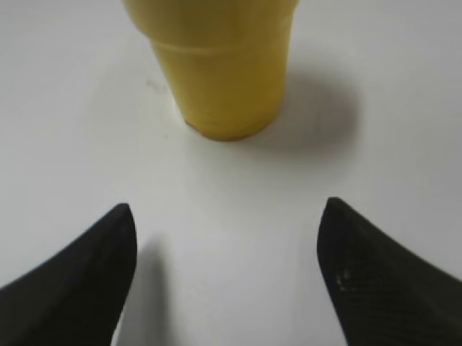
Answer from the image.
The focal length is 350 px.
What's the left/right, up/down, in/out move that gets the jaws onto the orange juice bottle? Reply in plain English.
0.002 meters to the left, 0.060 meters up and 0.005 meters forward to get there.

